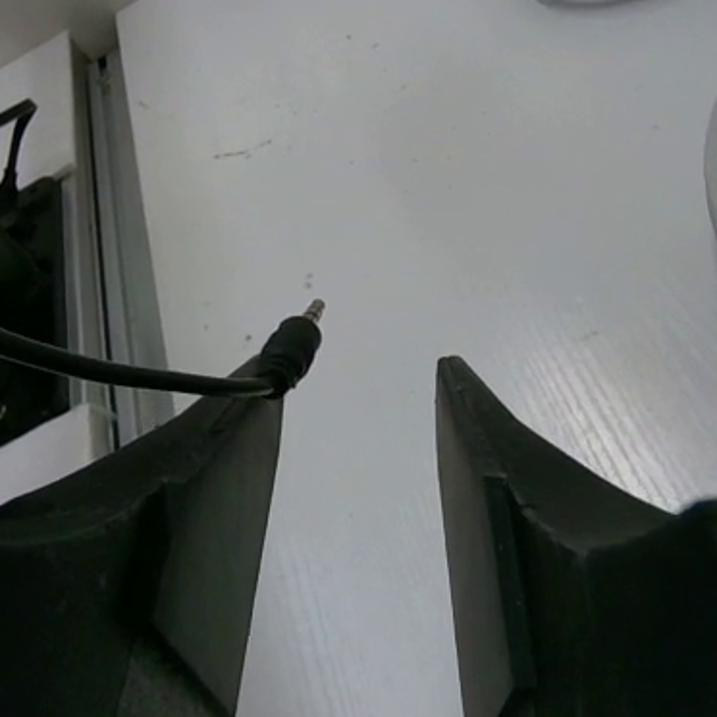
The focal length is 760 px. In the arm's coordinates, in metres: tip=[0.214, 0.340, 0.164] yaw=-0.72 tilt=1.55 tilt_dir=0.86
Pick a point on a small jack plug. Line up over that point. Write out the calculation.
Small jack plug: pixel (288, 367)
Going straight down, the gripper lands at: (530, 587)
Gap right in the picture ≈ -0.009 m
Gap up in the picture ≈ -0.003 m
Picture right, in the arm's axes = (cos(yaw), sin(yaw)) = (cos(-0.72), sin(-0.72)) = (0.752, -0.659)
Picture up, in the arm's axes = (-sin(yaw), cos(yaw)) = (0.659, 0.752)
Move = gap right · picture right + gap up · picture up = -0.009 · (0.752, -0.659) + (-0.003) · (0.659, 0.752) = (-0.009, 0.004) m
Goal = tip + move = (0.214, 0.340) + (-0.009, 0.004) = (0.205, 0.344) m
Distance to move = √((-0.009)² + 0.004²) = 0.010 m
Already lined up (within 0.02 m)? 0.010 < 0.02, so yes
